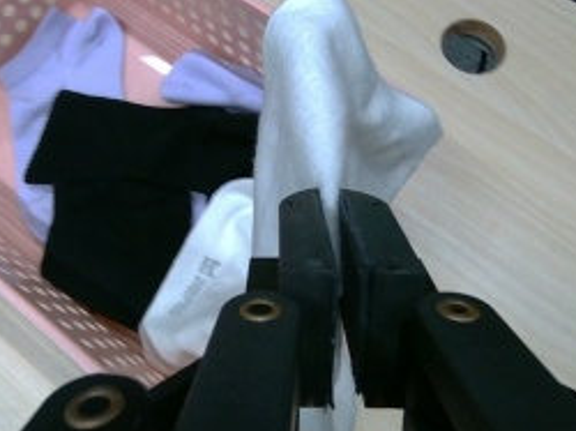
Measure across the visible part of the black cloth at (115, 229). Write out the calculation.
Actual size ≈ 13.9 cm
Edges: (85, 304), (164, 109)
Size in pixels = √((164 - 85)² + (304 - 109)²) = 210 px
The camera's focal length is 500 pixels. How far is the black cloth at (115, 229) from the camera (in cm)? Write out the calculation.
Depth = focal length · actual size / size in pixels = 500 · 13.9 / 210 = 33.1 cm
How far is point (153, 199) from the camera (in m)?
0.313
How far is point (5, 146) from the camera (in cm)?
35.1
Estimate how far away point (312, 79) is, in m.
0.122
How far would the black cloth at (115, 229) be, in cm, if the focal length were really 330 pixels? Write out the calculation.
Depth = focal length · actual size / size in pixels = 330 · 13.9 / 210 = 21.8 cm
